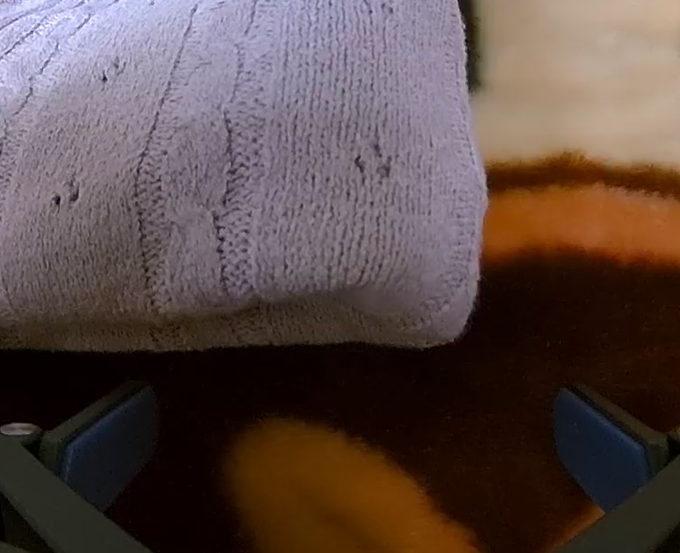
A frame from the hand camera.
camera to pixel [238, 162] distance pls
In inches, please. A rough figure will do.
around 6 inches

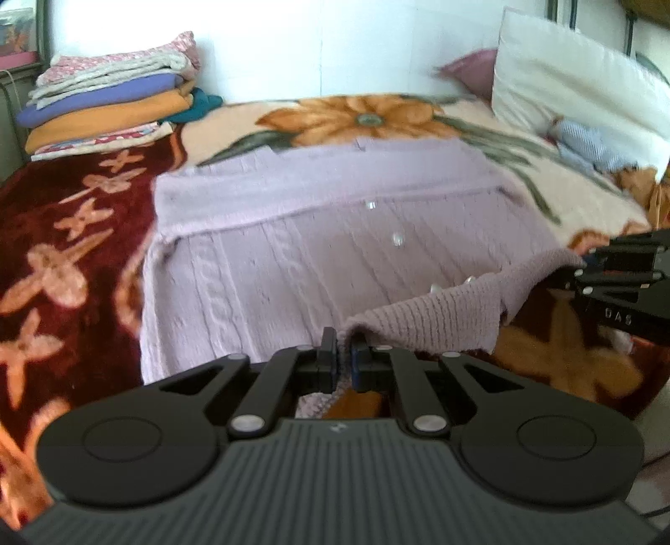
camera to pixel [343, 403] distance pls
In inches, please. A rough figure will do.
around 7 inches

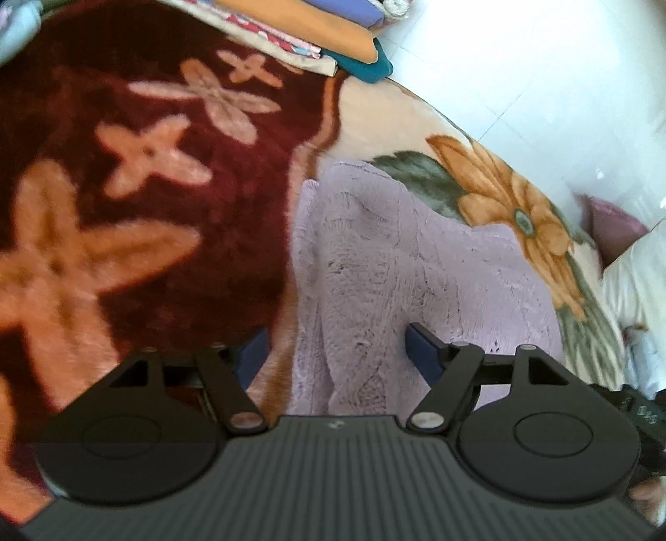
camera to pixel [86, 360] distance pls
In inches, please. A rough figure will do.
around 4 inches

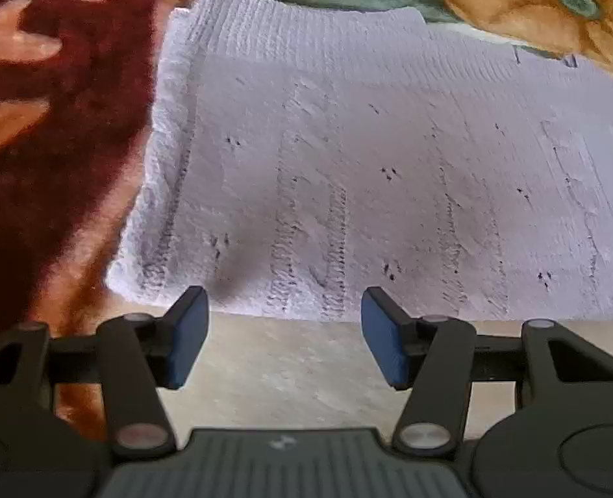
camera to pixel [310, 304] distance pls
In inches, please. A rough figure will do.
around 8 inches

